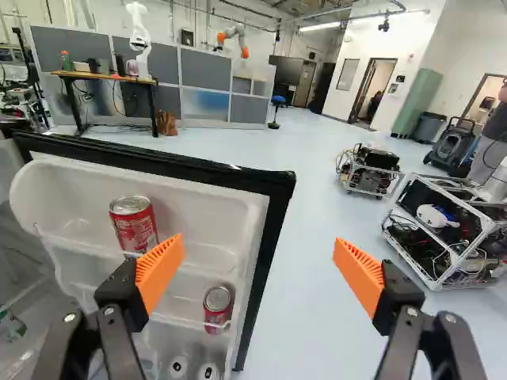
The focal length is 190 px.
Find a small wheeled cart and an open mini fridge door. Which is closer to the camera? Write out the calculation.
Small wheeled cart: at (369, 170), depth ≈ 197.1 cm
Open mini fridge door: at (273, 230), depth ≈ 32.5 cm
Compare the depths: 32.5 < 197.1
Closer: open mini fridge door
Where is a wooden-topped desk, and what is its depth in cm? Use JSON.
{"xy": [104, 77], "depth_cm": 217.7}
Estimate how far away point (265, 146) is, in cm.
307.4
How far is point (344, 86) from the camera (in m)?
6.957
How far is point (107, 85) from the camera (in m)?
2.574
